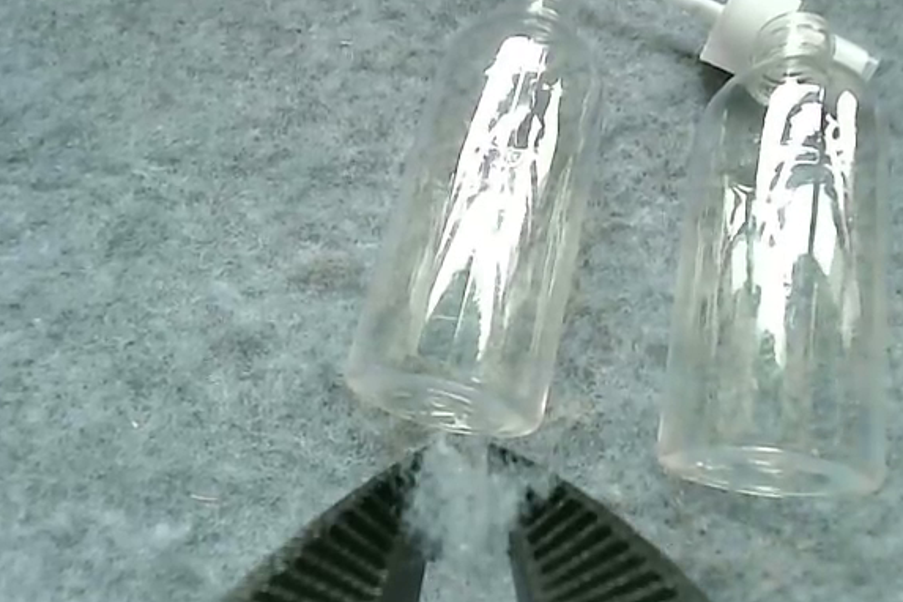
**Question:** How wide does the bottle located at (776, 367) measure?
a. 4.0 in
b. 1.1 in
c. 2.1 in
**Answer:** c

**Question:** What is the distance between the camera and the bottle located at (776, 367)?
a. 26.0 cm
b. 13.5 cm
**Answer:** b

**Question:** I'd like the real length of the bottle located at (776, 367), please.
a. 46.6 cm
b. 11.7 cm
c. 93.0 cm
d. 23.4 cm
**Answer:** b

